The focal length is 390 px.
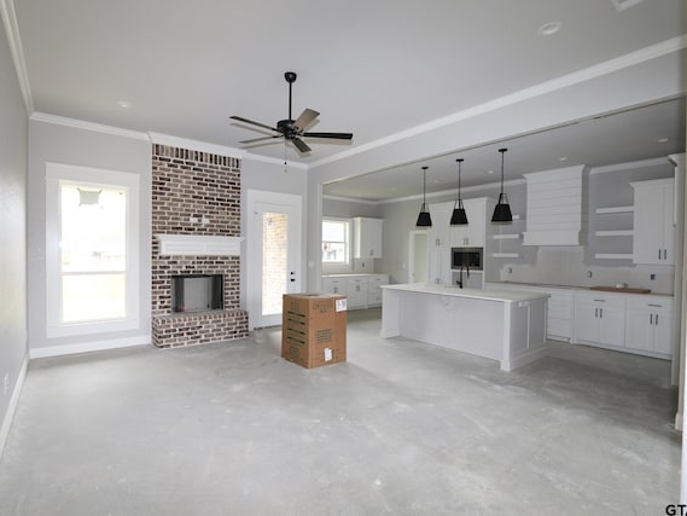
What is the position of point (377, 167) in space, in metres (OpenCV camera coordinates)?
(0.48, -1.29, 5.54)

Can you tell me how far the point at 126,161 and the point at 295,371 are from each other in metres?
3.62

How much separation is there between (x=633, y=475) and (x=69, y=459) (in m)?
3.57

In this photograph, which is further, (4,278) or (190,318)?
(190,318)

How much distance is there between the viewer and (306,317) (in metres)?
4.49

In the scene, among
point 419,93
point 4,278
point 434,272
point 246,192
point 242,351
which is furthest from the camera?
point 434,272

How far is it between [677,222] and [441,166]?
136 inches

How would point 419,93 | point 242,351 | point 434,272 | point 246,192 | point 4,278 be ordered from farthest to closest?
point 434,272, point 246,192, point 242,351, point 419,93, point 4,278

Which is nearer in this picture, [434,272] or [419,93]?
[419,93]

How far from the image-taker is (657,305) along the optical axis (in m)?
5.20

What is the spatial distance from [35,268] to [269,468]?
404cm

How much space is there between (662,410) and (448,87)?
3505mm

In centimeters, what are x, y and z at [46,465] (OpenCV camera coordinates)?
(-186, 130, 239)

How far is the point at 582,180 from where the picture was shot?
6220 mm

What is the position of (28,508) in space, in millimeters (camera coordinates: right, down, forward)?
(-1656, 1313, 2014)

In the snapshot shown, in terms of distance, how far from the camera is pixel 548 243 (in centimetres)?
658

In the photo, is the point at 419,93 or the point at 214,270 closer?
the point at 419,93

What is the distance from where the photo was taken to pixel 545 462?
8.43 feet

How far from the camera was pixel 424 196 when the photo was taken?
29.5ft

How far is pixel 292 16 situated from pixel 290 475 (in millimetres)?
3028

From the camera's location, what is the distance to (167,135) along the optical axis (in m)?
5.36

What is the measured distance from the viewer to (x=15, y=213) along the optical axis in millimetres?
3358

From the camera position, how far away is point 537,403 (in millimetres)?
3552
